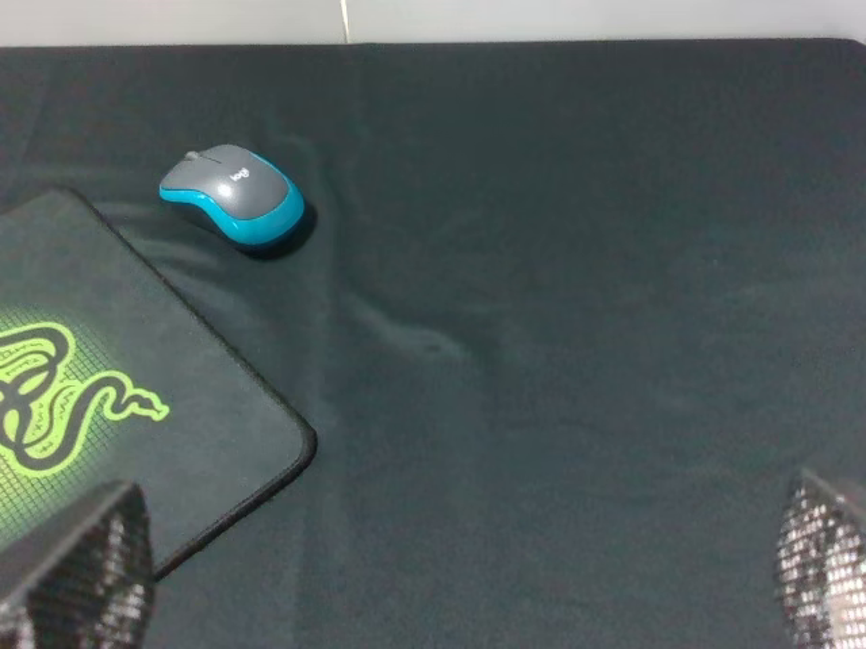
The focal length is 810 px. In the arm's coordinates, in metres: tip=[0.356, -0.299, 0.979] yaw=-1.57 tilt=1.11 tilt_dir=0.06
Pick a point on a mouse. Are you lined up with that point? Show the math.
Mouse: pixel (232, 194)
Where the gripper would land if lowered straight down: below the image
Offset right in the image ≈ -0.137 m
Offset up in the image ≈ 0.306 m
Image right, in the arm's axes = (cos(yaw), sin(yaw)) = (cos(-1.57), sin(-1.57)) = (0.001, -1.000)
Image up, in the arm's axes = (-sin(yaw), cos(yaw)) = (1.000, 0.001)
Move = offset right · image right + offset up · image up = -0.137 · (0.001, -1.000) + 0.306 · (1.000, 0.001) = (0.306, 0.137) m
Goal = tip + move = (0.356, -0.299) + (0.306, 0.137) = (0.662, -0.162) m
Length of the move = √(0.306² + 0.137²) = 0.335 m
Lined up (within 0.02 m)? 0.335 ≥ 0.02, so no
